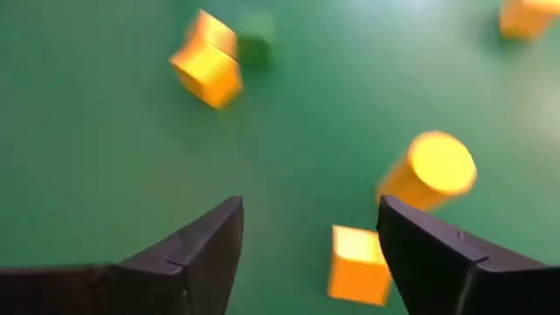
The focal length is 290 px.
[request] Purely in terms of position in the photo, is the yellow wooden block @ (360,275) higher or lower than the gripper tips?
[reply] Lower.
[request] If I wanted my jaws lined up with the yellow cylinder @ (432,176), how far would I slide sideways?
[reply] 5.7 cm right.
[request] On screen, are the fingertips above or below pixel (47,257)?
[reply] Above.
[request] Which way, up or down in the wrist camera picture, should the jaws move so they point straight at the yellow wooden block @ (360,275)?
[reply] Down.
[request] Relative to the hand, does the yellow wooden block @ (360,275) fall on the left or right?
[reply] Right.
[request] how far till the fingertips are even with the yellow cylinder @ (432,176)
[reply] About 2.2 cm.
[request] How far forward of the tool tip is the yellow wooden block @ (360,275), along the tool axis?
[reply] About 2.6 cm.
